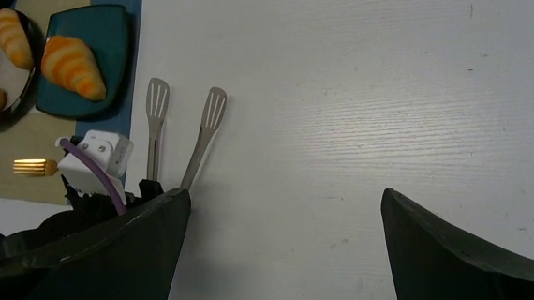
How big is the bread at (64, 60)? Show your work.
True size ≈ 9.7 cm
Opposite edges: (44, 52), (101, 76)
Size in pixels = √((101 − 44)² + (76 − 52)²) = 62 px
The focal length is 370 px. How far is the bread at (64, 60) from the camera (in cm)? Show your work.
Depth = focal length × true size ÷ size in pixels = 370 × 9.7 ÷ 62 = 57.9 cm
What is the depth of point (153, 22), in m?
0.57
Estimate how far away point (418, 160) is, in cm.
40.6
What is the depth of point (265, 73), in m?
0.49
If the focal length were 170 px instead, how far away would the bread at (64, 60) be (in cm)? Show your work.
Depth = focal length × true size ÷ size in pixels = 170 × 9.7 ÷ 62 = 26.6 cm
